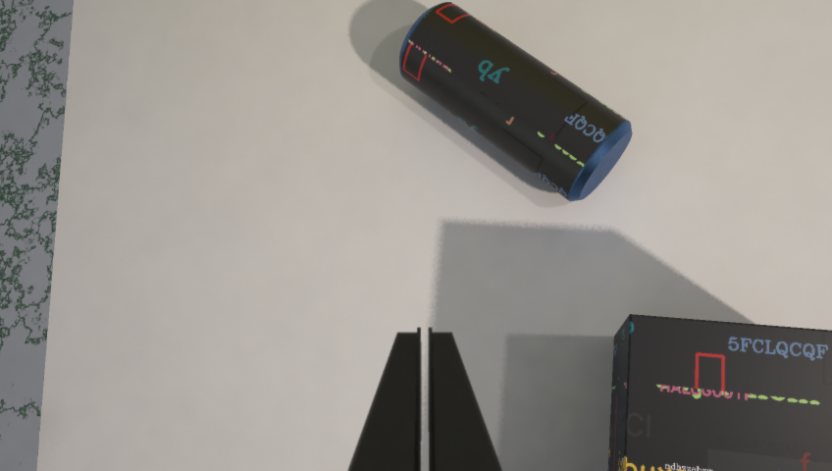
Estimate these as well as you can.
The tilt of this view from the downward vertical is 18 degrees.
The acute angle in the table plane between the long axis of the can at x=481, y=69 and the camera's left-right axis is 42 degrees.
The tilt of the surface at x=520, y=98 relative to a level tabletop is 10 degrees.
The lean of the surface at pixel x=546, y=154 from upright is 45 degrees.
